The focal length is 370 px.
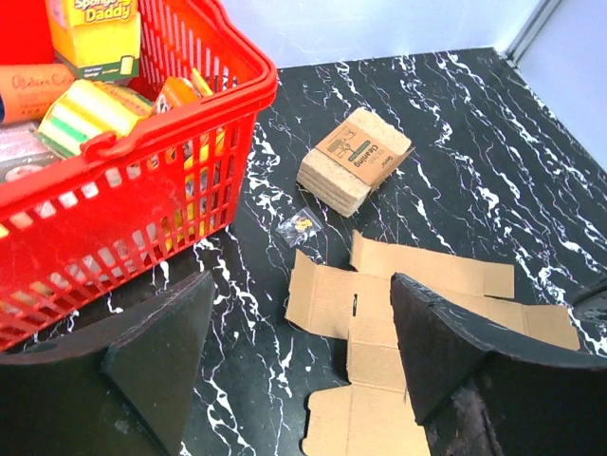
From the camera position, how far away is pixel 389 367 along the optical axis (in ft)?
1.41

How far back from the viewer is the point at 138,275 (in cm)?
44.4

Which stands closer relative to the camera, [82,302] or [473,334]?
[473,334]

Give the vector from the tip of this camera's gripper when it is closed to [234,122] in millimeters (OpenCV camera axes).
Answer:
(-59, -114, 171)

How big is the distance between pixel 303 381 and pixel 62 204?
29.4cm

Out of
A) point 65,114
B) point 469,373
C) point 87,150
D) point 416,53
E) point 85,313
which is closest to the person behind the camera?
point 469,373

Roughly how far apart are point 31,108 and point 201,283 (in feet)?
1.30

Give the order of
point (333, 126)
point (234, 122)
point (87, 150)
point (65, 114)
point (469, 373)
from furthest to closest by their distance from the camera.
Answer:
point (333, 126), point (65, 114), point (234, 122), point (87, 150), point (469, 373)

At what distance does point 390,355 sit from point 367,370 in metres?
0.03

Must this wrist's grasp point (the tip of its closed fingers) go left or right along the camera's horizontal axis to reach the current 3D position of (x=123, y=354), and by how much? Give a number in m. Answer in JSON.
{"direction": "left", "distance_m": 0.037}

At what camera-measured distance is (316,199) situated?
0.54 meters

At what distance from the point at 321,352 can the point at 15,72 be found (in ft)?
1.47

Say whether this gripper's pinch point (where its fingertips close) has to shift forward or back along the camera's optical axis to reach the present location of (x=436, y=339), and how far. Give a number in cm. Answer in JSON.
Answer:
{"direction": "back", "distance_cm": 5.6}

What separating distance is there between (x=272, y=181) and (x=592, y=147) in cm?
60.8

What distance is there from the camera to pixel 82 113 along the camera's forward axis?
38.5 centimetres

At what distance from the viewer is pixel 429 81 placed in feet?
2.35

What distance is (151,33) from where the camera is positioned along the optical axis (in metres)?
0.43

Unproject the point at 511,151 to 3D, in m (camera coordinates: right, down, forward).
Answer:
(0.366, -0.141, 0.649)

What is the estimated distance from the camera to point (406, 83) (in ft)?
2.31

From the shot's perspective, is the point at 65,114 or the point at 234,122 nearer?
the point at 234,122

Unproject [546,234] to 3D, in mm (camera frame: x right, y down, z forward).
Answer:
(373, 4, 565)

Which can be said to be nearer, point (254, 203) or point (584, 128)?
point (254, 203)

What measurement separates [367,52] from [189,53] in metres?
0.45

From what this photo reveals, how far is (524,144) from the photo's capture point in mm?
662

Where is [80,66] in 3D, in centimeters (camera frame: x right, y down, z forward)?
(-25.2, -18.5, 41.0)

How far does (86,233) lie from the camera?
0.31 m

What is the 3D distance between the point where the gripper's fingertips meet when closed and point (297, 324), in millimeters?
290
